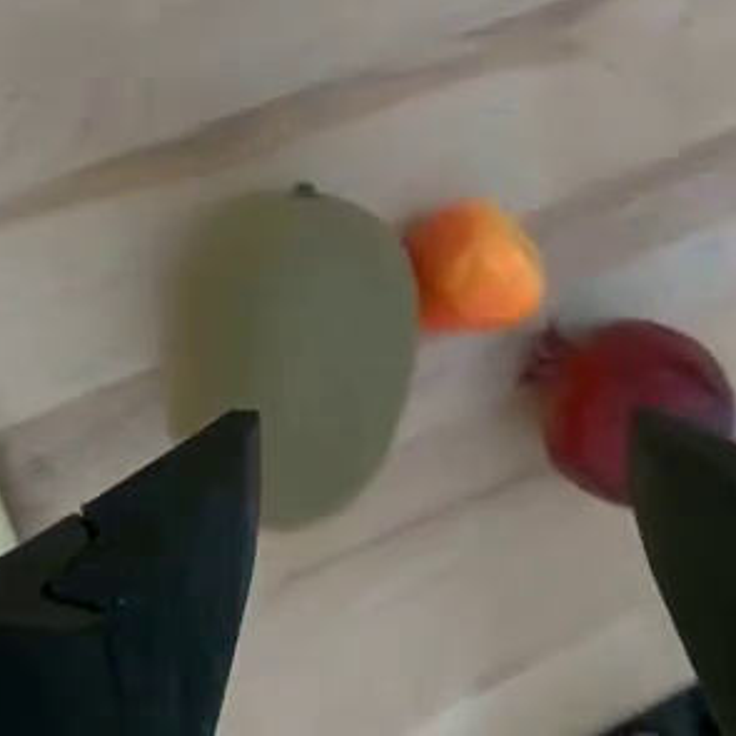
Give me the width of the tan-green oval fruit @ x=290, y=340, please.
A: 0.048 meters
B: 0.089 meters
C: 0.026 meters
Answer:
A: 0.048 meters
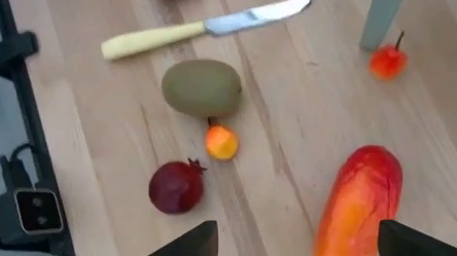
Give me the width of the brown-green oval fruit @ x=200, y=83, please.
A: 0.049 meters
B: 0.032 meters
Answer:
A: 0.049 meters
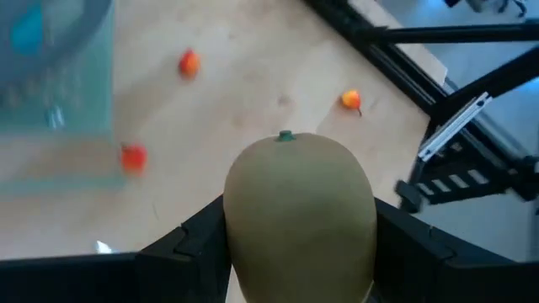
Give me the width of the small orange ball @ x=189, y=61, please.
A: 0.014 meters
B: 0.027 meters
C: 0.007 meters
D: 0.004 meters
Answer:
B: 0.027 meters
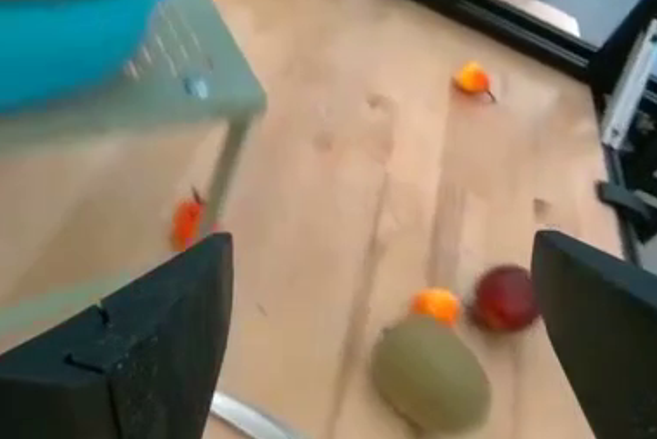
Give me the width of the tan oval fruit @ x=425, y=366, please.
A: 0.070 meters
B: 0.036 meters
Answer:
A: 0.070 meters
